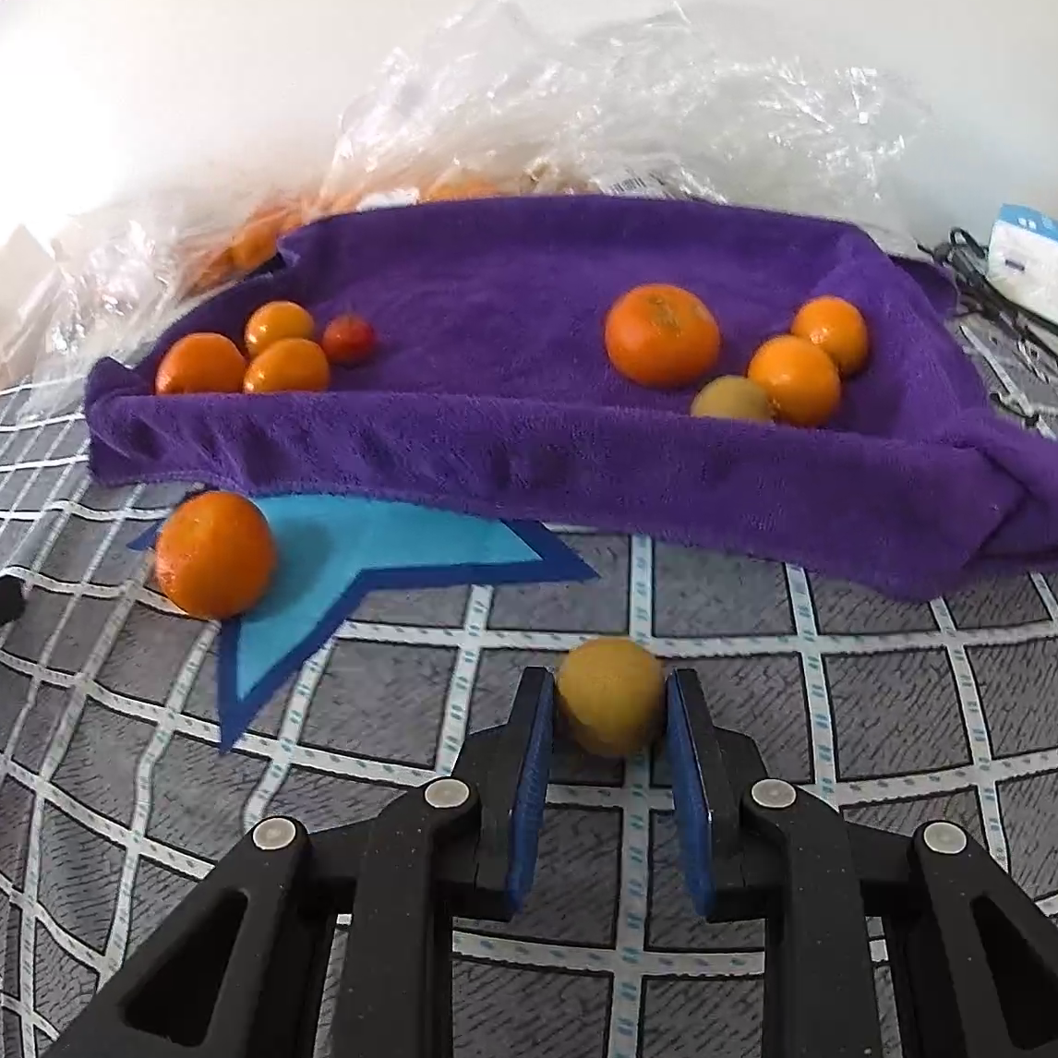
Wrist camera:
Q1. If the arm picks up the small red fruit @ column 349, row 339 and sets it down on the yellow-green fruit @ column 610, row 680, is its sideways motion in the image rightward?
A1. Yes.

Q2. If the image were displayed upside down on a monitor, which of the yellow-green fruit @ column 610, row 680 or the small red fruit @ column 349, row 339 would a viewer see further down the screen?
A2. The small red fruit.

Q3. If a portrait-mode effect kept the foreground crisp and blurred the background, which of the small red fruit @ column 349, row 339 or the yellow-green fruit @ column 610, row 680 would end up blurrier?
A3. The small red fruit.

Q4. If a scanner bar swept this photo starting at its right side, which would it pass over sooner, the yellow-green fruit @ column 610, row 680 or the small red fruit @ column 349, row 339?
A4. The yellow-green fruit.

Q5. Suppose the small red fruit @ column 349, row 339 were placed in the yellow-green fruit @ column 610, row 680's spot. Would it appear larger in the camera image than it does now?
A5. Yes.

